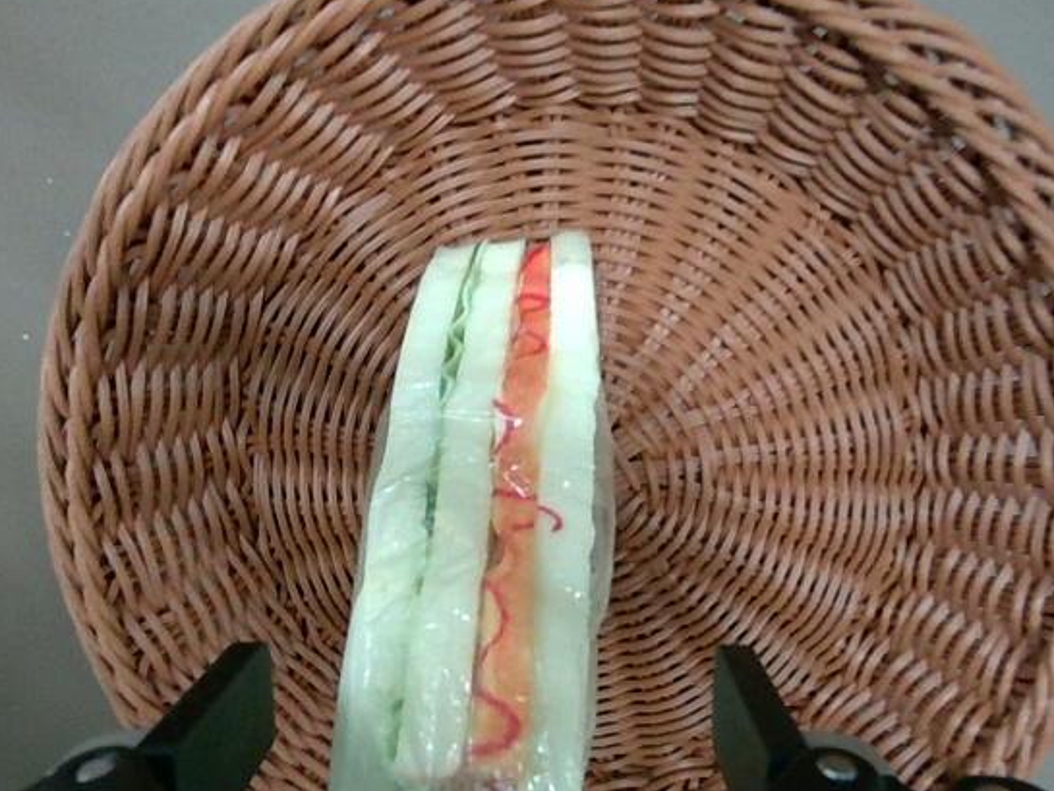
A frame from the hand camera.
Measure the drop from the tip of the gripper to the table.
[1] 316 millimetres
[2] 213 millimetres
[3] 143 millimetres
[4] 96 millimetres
[4]
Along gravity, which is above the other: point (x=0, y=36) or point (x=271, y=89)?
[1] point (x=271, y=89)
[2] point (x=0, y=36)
[1]
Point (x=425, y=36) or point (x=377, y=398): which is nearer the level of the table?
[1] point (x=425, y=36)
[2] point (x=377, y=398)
[2]
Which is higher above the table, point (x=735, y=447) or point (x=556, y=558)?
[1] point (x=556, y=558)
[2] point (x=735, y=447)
[1]
